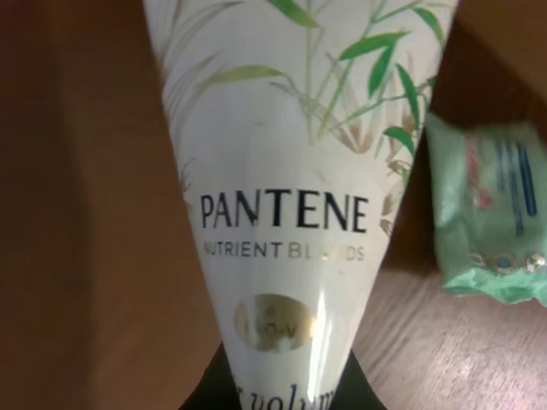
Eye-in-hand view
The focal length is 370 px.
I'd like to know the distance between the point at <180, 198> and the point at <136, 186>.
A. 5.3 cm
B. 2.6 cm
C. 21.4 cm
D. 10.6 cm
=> B
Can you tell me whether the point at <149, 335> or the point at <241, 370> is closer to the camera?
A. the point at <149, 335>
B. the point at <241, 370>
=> B
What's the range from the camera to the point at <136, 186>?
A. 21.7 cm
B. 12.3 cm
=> A
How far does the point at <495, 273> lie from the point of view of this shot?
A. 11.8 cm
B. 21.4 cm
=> B
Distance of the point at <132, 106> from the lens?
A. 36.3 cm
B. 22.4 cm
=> B
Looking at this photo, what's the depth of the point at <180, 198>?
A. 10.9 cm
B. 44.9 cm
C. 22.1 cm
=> C
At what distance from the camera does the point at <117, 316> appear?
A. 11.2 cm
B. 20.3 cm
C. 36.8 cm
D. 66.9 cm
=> B
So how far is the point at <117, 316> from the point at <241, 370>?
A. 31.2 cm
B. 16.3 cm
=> B
